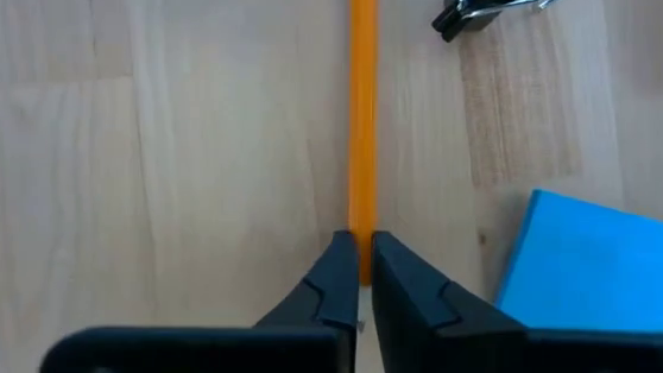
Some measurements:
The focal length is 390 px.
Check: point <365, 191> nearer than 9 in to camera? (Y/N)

Y

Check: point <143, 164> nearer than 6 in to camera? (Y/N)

Y

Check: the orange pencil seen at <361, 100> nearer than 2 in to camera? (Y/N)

N

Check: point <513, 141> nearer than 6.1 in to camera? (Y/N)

Y

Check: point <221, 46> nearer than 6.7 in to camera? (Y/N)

Y

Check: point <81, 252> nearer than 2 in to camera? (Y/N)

N

